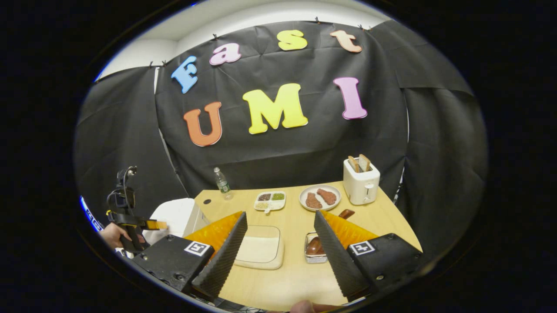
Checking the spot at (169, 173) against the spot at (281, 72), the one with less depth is the spot at (281, 72).
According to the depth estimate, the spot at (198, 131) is 85 centimetres from the camera.
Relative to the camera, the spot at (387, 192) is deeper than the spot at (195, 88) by 14 centimetres.
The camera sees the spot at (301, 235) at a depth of 45 centimetres.
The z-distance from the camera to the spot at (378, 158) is 81 centimetres.
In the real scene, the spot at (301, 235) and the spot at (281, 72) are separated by 99 centimetres, point to point.
